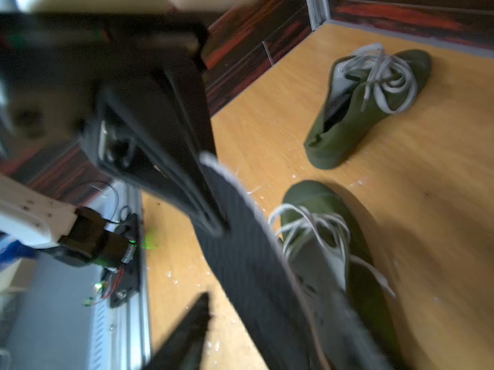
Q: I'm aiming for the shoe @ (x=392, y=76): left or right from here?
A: Right
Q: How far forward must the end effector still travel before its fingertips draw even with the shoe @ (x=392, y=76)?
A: 27 centimeters
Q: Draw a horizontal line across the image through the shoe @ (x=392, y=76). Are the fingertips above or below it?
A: Below
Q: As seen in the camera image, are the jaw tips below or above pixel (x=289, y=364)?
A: Above
